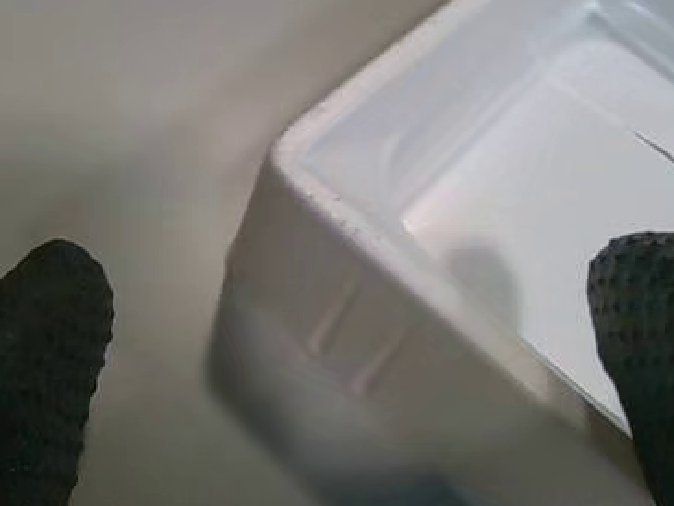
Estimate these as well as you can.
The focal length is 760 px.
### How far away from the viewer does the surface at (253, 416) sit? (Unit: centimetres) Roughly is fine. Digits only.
12

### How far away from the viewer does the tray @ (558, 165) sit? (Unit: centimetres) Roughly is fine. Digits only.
18

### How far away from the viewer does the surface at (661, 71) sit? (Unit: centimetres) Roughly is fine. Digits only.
20

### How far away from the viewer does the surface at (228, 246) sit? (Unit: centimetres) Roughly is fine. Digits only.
14

